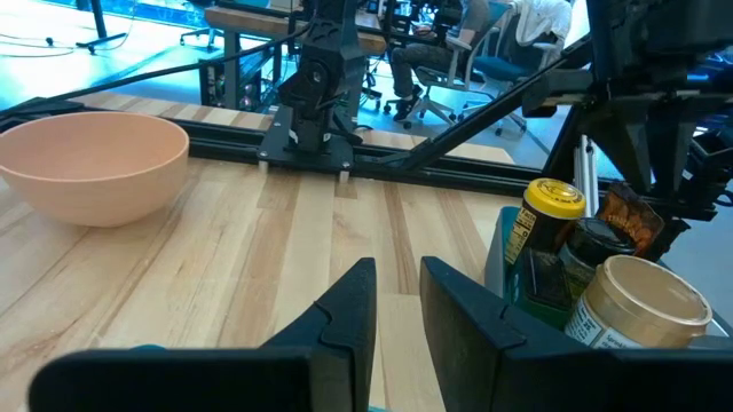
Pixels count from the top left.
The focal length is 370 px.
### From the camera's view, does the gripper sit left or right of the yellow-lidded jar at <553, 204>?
Left

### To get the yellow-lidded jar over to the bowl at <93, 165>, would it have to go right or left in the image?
Left

